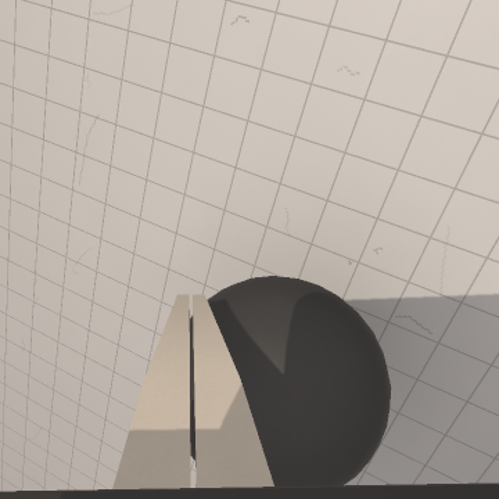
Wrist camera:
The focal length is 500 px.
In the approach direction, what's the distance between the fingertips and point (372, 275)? ~3.2 centimetres
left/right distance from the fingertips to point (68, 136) 4.8 centimetres left
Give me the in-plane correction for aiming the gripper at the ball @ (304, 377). 2.8 centimetres right; 1.4 centimetres down
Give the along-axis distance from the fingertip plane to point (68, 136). ~8.3 centimetres
